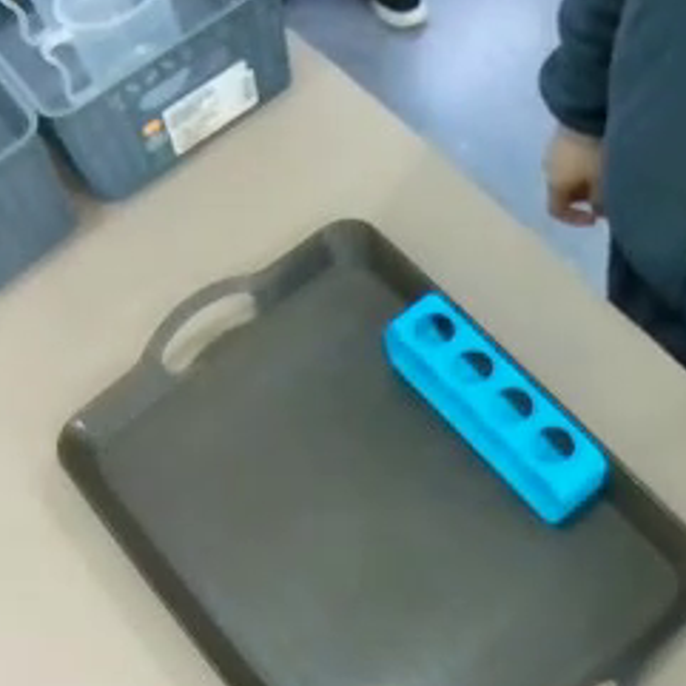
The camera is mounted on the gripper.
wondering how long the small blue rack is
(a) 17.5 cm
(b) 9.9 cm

a

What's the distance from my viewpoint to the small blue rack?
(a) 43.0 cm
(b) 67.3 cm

b

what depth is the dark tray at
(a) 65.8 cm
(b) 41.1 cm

a

